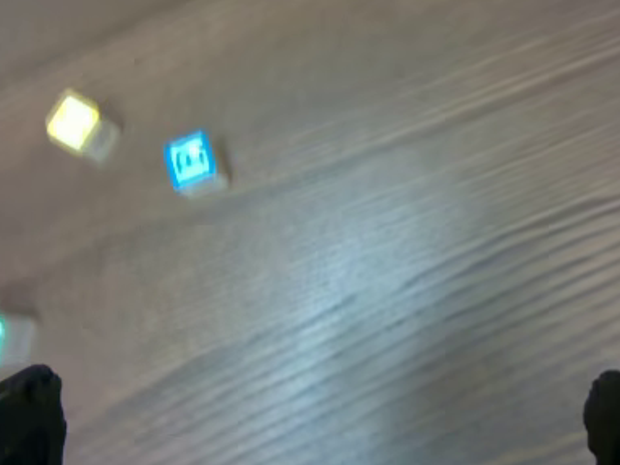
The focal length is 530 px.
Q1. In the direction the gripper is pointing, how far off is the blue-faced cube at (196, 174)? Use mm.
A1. 244 mm

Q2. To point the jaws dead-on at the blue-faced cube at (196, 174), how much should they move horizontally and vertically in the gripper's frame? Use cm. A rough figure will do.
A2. 9 cm to the left / 5 cm down

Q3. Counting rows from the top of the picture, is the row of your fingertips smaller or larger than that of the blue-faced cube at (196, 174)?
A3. larger

